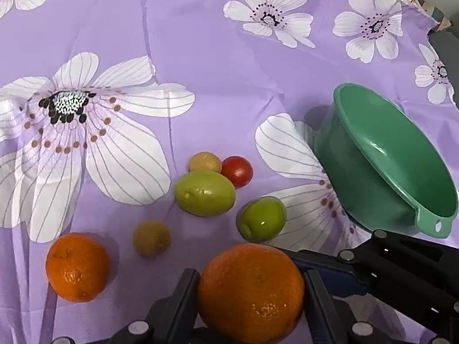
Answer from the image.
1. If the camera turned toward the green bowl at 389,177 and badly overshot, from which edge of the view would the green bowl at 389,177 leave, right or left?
left
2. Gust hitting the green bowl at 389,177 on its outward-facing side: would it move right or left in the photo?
left
